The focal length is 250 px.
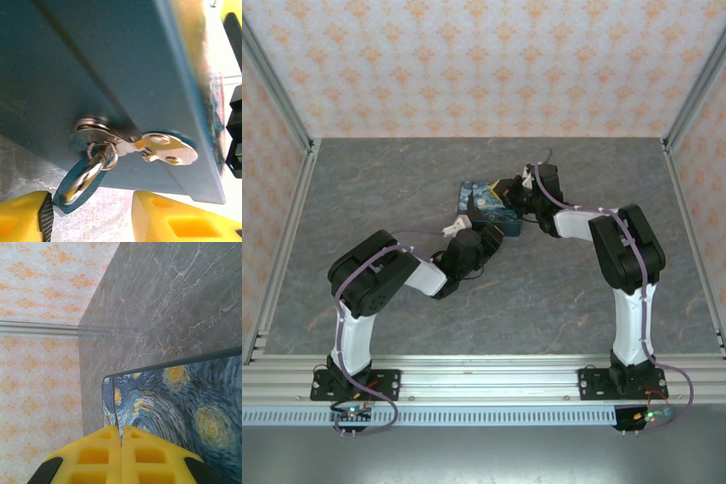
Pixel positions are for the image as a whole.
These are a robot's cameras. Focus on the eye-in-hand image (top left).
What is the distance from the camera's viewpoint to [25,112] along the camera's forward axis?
0.232 ft

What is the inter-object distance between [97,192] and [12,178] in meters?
0.074

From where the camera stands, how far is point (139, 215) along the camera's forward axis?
8.6cm

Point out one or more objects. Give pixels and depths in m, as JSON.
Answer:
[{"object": "swirl-patterned blue box", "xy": [15, 40], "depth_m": 0.045}, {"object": "flat silvery key", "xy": [167, 148], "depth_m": 0.073}, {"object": "padlock", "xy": [78, 186], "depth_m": 0.079}]

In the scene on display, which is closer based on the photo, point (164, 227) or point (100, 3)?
point (100, 3)

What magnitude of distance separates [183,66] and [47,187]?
9.4 cm

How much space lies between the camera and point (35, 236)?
0.222 feet

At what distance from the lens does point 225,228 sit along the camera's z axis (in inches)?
2.72

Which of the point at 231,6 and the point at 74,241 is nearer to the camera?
the point at 231,6

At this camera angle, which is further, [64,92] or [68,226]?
[68,226]

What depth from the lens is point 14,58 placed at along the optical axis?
0.161 ft

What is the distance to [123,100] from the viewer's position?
2.32 inches

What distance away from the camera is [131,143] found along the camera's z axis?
0.246ft

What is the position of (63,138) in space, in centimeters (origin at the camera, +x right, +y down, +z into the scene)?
(-2.0, 0.6, 8.6)

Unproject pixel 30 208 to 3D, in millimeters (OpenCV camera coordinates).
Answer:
(-28, 27, 74)

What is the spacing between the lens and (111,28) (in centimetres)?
4.0

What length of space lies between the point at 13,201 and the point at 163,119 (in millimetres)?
54
